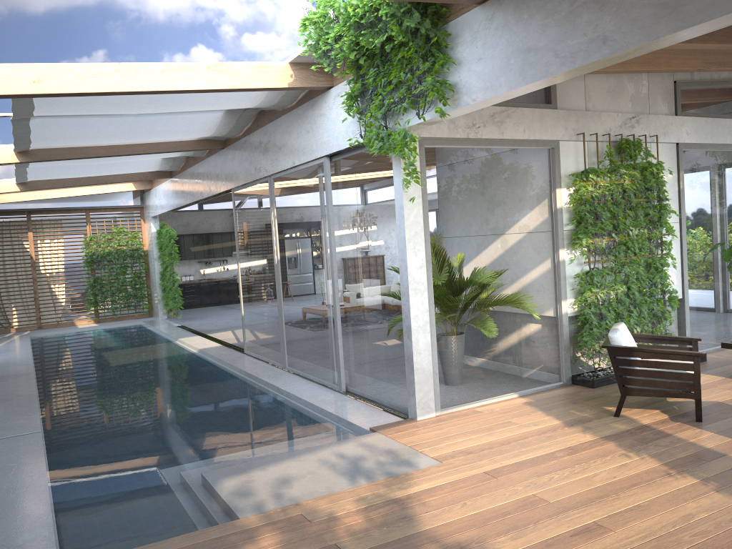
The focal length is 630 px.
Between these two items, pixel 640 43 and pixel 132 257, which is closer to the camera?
pixel 640 43

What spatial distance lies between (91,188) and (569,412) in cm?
1360

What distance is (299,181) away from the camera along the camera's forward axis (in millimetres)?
7966

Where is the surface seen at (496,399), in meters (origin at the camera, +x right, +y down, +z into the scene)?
(1.33, 1.27, 6.44)

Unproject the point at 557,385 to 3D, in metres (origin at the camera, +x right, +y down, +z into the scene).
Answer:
(2.07, 1.20, 6.84)

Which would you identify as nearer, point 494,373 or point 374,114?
point 374,114

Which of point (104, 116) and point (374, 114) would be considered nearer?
point (374, 114)

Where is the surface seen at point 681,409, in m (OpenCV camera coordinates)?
(2.86, 1.23, 5.74)

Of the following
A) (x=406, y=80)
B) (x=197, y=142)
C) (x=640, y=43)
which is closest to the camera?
(x=640, y=43)

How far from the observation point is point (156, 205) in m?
16.0

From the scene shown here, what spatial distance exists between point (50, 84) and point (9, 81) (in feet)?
1.03

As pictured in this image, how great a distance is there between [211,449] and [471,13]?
432 centimetres

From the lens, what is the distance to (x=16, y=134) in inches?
312

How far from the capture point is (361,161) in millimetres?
6684

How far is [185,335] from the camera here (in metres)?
13.3

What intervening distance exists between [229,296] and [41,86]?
14.7 metres

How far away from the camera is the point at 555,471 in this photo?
177 inches

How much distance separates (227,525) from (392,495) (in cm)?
108

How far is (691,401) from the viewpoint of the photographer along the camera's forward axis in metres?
5.99

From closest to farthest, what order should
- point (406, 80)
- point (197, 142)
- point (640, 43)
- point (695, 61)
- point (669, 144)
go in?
point (640, 43) → point (406, 80) → point (695, 61) → point (669, 144) → point (197, 142)

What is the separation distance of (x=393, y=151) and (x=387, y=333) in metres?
1.93

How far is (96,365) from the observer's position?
10.7 meters

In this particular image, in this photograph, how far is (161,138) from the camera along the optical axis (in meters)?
9.37
